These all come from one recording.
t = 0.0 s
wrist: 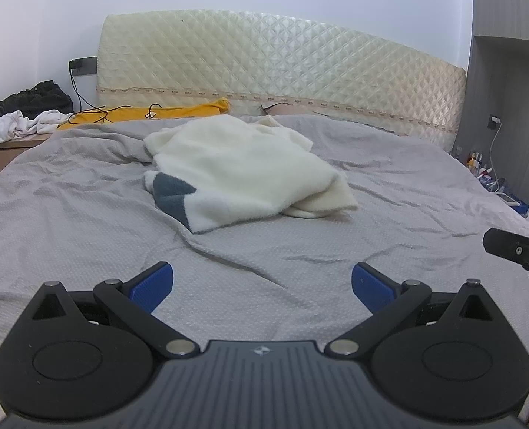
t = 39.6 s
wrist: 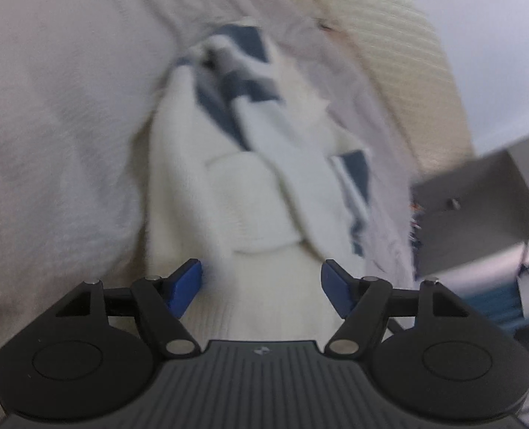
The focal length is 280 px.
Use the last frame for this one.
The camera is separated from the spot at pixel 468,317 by 0.06 metres.
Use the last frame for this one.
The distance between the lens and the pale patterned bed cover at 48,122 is 0.16 metres.
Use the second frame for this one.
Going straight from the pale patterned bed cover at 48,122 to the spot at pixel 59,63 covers 0.07 metres.
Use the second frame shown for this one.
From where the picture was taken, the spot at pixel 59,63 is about 0.17 metres away.
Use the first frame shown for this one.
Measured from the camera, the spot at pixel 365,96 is 1.11 metres away.
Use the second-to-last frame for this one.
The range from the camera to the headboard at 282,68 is 1.05 metres.
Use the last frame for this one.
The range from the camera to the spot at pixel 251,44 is 0.41 metres.
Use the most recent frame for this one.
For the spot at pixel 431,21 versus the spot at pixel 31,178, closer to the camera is the spot at pixel 31,178.
